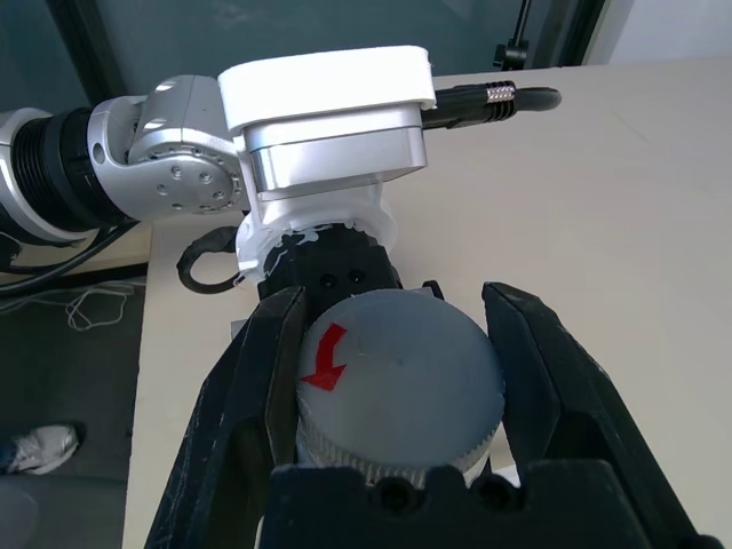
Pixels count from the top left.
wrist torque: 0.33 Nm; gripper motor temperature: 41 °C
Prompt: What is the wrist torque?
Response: 0.33 Nm

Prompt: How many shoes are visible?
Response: One shoe is visible.

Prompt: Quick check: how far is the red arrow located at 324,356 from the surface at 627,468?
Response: 61 mm

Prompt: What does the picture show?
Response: Black gripper jaws hold a round, ridged cap with a red marking, while a white and silver robot arm stands over a pale tabletop.

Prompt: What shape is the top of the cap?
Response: The top of the cap is round.

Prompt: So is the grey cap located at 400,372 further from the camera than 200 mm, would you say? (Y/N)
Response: N

